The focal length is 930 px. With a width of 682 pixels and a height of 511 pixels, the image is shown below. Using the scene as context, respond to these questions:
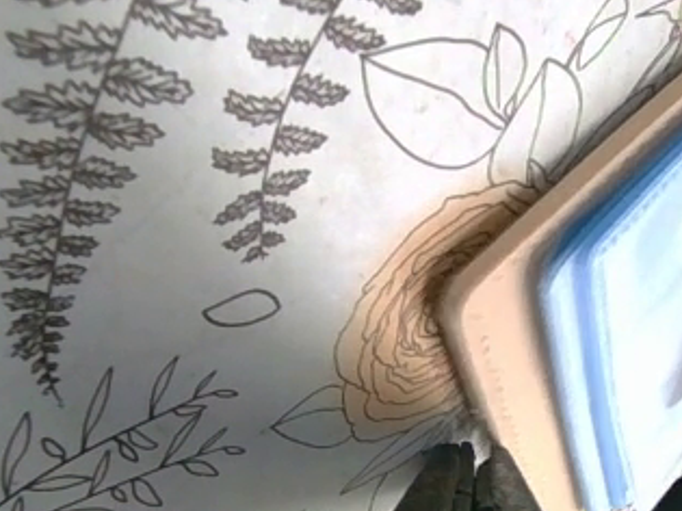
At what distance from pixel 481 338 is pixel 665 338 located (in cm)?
4.5

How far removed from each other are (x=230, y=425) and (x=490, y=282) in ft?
0.117

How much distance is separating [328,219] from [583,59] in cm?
3.8

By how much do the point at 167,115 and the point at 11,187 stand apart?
0.043 ft

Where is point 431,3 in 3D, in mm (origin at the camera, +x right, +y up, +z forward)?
(9, 24, 90)

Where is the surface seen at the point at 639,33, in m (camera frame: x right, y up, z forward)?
(0.037, 0.028, 0.115)

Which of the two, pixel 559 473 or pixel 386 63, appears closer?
pixel 386 63

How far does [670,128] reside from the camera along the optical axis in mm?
123

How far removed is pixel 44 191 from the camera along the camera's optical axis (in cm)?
7.6

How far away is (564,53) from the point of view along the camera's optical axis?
107mm

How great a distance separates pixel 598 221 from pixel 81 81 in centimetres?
7.1

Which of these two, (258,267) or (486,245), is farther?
(486,245)

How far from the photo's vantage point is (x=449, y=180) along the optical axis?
0.350 feet

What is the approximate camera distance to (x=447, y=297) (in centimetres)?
11.6

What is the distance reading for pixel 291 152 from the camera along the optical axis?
3.53 inches

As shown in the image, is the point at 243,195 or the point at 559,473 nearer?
the point at 243,195

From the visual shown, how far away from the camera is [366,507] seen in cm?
13.9

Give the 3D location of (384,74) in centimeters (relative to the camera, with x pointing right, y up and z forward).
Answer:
(0.4, 1.7, 9.1)

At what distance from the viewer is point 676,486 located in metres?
0.281

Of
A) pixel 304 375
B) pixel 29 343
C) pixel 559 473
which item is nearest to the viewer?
pixel 29 343

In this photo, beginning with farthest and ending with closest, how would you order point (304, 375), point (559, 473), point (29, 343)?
point (559, 473)
point (304, 375)
point (29, 343)

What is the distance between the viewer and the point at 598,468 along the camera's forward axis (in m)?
0.165

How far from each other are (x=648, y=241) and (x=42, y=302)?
3.20 inches
